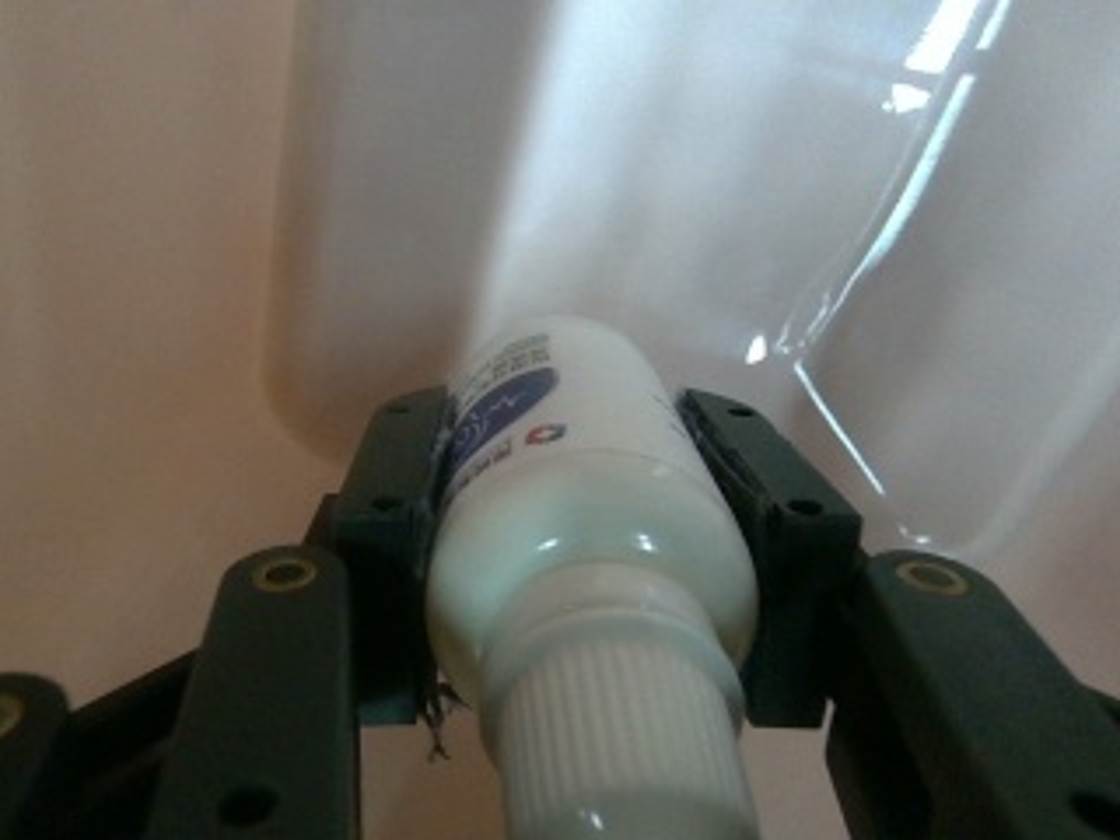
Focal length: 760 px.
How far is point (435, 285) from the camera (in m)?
0.128
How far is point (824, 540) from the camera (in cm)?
7.3
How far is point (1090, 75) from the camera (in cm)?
10.6
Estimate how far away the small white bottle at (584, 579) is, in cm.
7.3
